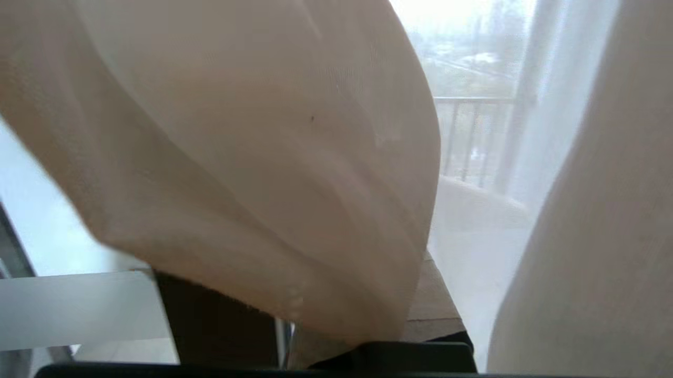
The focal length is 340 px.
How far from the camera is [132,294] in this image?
279mm

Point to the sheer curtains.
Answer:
(550, 115)

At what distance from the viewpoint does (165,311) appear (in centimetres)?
28.1

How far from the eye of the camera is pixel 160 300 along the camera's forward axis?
28.1 cm

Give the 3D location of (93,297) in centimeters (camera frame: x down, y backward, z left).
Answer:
(8.3, -27.3, 20.2)

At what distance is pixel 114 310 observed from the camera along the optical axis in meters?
0.281

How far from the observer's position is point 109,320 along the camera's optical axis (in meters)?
0.285

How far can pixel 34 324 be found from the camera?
0.279 m

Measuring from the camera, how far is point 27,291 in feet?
0.879

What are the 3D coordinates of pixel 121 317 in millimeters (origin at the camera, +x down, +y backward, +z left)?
(103, -285, 186)

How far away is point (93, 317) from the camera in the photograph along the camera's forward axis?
0.921 feet
